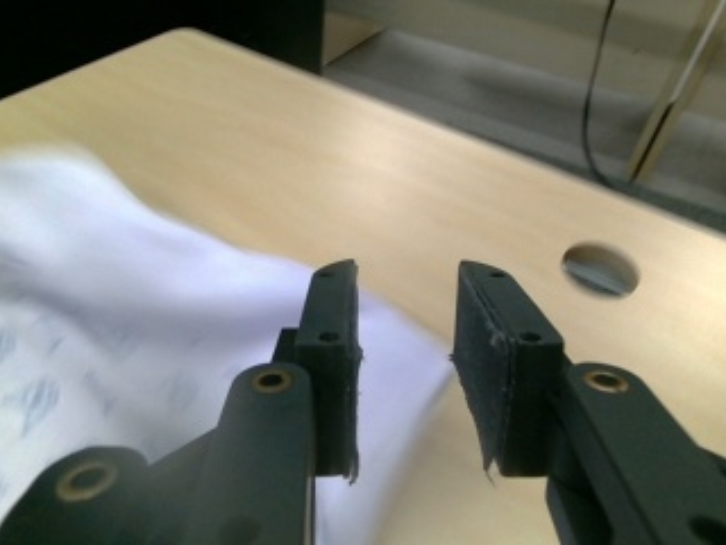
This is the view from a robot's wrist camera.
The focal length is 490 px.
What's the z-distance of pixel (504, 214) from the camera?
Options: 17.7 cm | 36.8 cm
36.8 cm
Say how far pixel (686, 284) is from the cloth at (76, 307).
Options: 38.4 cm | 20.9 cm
38.4 cm
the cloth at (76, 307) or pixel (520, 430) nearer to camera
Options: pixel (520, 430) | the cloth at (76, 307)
pixel (520, 430)
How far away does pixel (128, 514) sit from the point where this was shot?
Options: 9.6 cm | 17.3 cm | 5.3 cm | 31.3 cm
5.3 cm
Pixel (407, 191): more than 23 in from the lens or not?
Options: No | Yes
No
